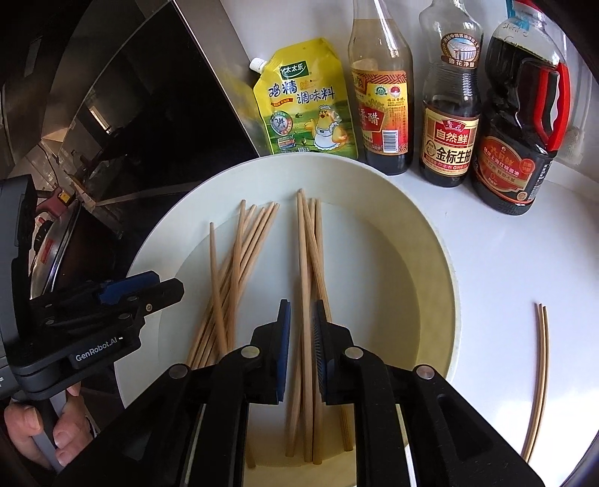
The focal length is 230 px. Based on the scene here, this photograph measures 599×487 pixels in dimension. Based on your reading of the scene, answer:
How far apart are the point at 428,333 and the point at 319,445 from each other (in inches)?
4.45

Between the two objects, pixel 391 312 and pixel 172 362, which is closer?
pixel 391 312

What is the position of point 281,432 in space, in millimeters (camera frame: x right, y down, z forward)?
(-15, 136, 138)

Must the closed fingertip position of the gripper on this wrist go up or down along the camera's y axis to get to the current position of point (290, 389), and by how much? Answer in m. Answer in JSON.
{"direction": "down", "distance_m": 0.066}

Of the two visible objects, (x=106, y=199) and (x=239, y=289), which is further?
(x=106, y=199)

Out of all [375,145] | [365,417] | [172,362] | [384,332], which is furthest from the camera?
[375,145]

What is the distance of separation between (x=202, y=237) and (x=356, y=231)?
0.179 metres

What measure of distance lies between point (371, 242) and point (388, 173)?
12.1 centimetres

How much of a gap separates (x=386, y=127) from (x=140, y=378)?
1.163ft

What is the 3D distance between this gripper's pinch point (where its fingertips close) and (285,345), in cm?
4.2

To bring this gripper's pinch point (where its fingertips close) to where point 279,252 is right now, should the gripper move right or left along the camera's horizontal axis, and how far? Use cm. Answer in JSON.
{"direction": "left", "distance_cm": 2.1}

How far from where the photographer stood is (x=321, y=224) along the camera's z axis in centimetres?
21.9

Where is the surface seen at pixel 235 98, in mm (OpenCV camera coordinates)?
(-79, -190, 225)

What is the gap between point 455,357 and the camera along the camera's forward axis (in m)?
0.088

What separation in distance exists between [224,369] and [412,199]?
0.146 m

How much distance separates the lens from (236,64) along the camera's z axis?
0.207 metres

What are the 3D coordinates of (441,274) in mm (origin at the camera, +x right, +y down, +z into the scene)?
(85, 12, 120)

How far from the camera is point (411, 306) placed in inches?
6.36

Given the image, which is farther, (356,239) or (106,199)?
(106,199)

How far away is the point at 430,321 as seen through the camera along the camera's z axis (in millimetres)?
133

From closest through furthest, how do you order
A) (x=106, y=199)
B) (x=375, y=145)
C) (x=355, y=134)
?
(x=375, y=145)
(x=355, y=134)
(x=106, y=199)

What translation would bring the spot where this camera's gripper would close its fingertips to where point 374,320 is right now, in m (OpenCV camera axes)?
(0.055, 0.014, 0.037)

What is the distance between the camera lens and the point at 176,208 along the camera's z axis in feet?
0.734

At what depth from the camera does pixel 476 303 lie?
6.39 inches

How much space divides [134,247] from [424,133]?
42.2 cm

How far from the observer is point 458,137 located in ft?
0.551

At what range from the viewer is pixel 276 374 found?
72 millimetres
